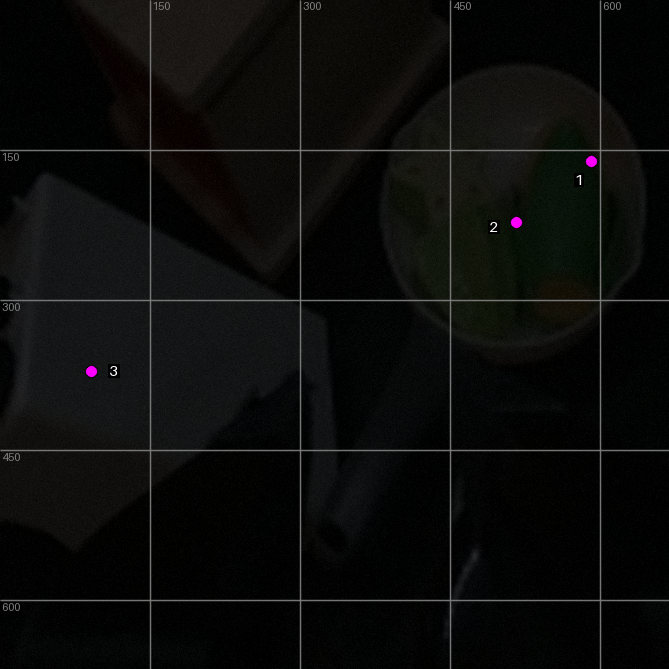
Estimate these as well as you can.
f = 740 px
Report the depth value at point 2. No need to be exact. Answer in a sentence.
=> From the lens, point 2 is about 32 centimetres away.
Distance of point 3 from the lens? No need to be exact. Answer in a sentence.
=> The distance between the lens and point 3 is 24 centimetres.
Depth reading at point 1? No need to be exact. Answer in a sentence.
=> Measured from the camera, point 1 is 31 centimetres away.
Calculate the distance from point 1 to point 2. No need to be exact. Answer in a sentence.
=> The distance from point 1 to point 2 is 4 centimetres.
